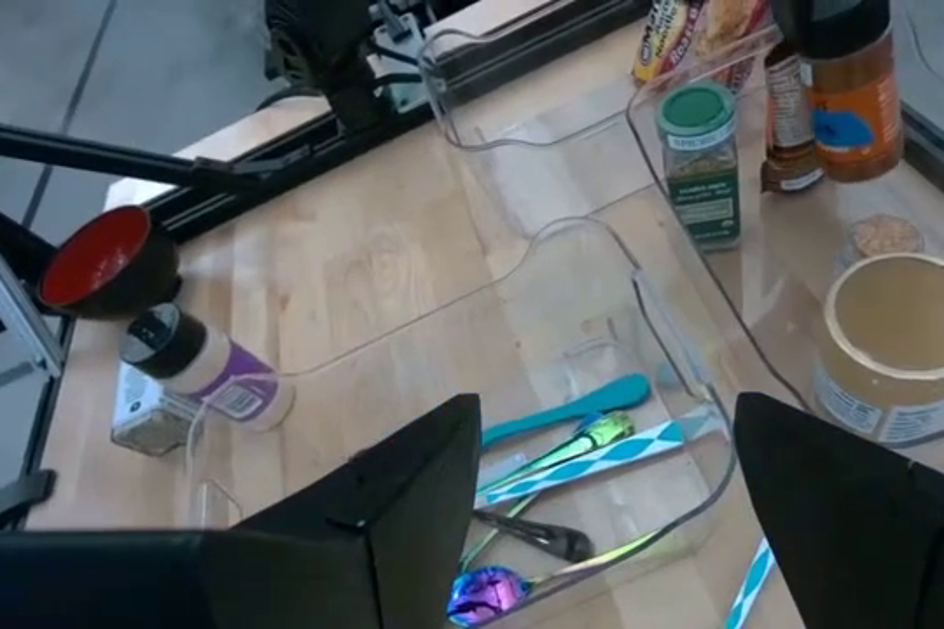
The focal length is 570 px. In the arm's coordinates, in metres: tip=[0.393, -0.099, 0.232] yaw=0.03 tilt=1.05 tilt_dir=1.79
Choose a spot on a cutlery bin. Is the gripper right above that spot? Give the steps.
Cutlery bin: at (680, 393)
Where the gripper would land: (709, 622)
Error right in the picture ~ 0.003 m
Error up in the picture ~ 0.126 m
Picture right, in the arm's axes = (cos(yaw), sin(yaw)) = (cos(0.03), sin(0.03)) = (1.000, 0.030)
Picture up, in the arm's axes = (-sin(yaw), cos(yaw)) = (-0.030, 1.000)
Move = error right * picture right + error up * picture up = 0.003 * (1.000, 0.030) + 0.126 * (-0.030, 1.000) = (-0.001, 0.126) m
Target = tip + move = (0.393, -0.099) + (-0.001, 0.126) = (0.392, 0.027) m
Length of the move = sqrt((-0.001)**2 + 0.126**2) = 0.126 m
Lined up (within 0.02 m)? 0.126 >= 0.02, so no
